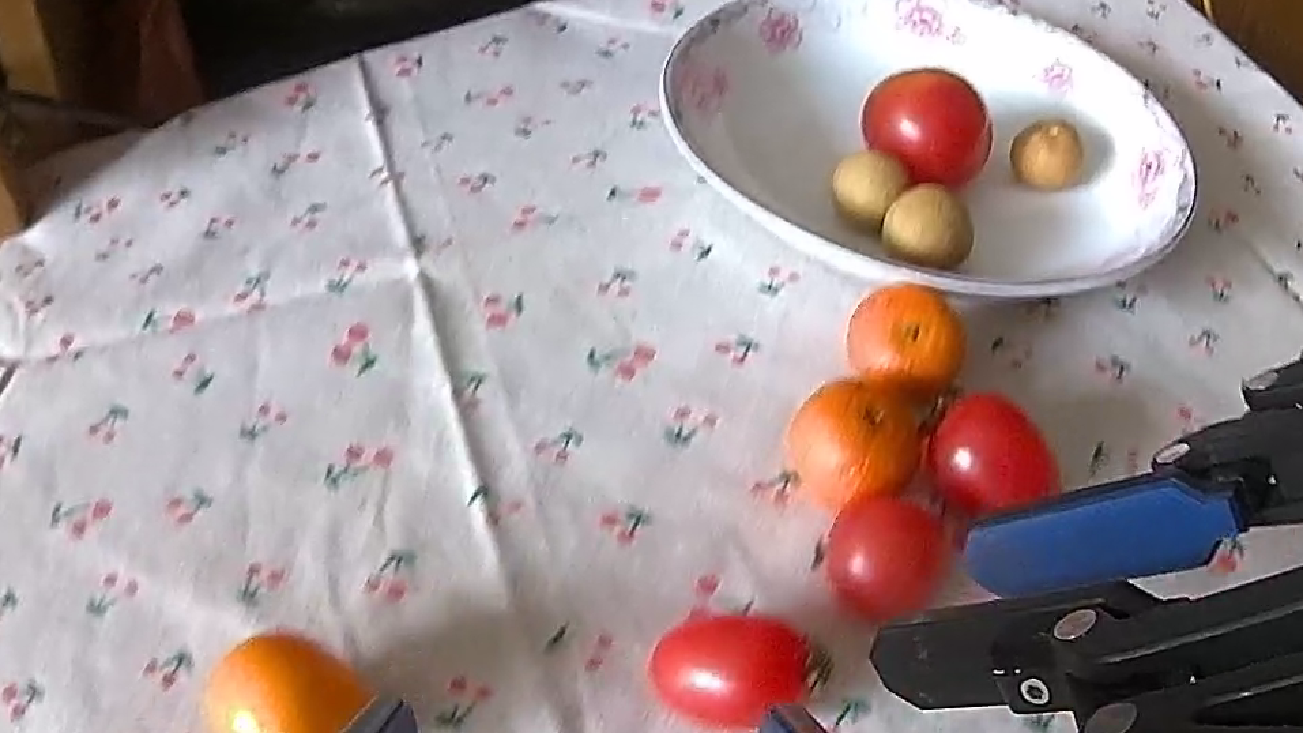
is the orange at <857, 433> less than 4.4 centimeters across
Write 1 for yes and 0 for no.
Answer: 1
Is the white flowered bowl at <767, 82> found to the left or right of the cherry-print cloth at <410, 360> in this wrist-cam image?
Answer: right
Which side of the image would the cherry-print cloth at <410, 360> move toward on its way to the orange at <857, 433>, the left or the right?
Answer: right
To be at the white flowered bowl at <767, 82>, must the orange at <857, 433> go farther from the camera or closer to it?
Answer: farther
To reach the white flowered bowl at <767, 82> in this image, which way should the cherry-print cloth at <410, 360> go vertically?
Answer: up
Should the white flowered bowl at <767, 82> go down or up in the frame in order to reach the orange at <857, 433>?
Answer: down
